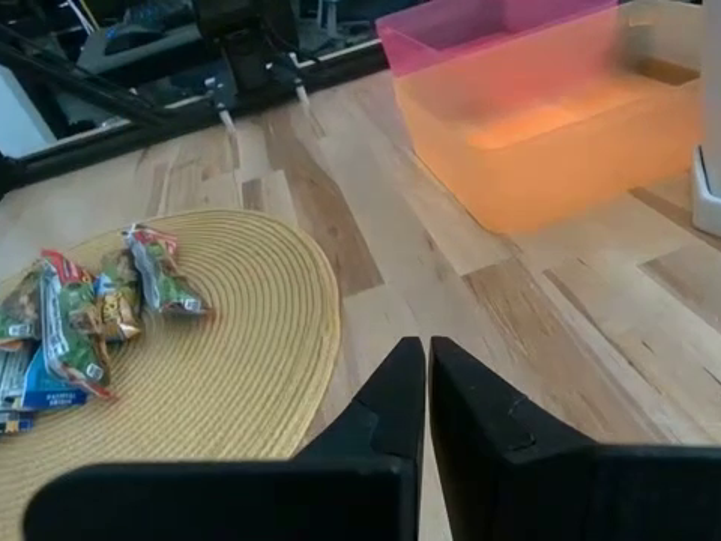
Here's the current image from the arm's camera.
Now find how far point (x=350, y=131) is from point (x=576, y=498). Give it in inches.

20.5 in

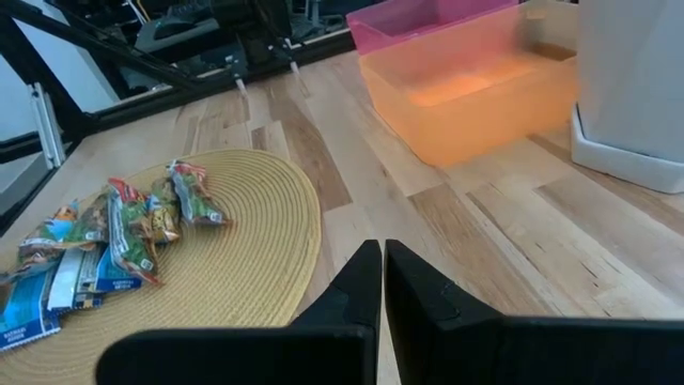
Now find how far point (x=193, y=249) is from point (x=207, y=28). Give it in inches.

30.7 in

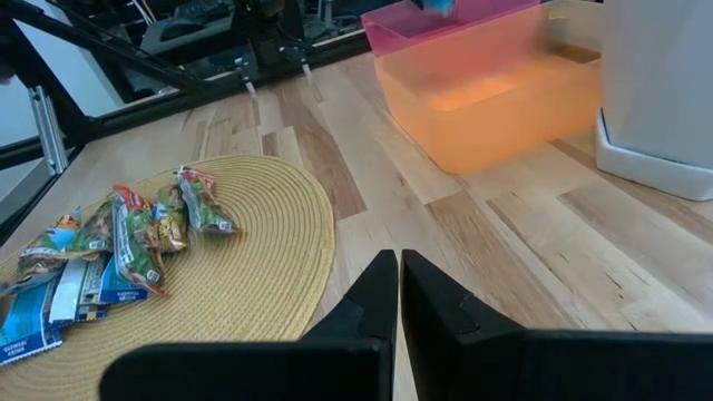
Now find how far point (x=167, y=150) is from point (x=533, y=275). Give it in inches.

19.9 in

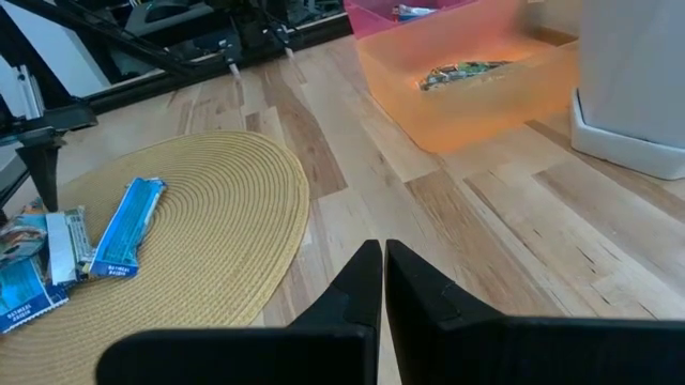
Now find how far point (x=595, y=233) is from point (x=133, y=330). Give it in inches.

12.2 in

